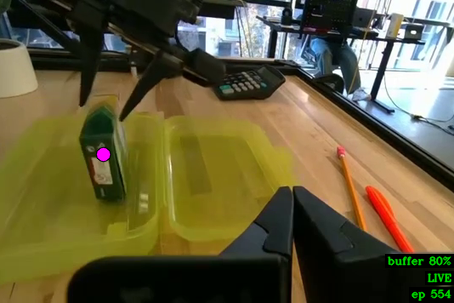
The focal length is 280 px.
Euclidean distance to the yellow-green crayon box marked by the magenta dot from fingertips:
21.2cm
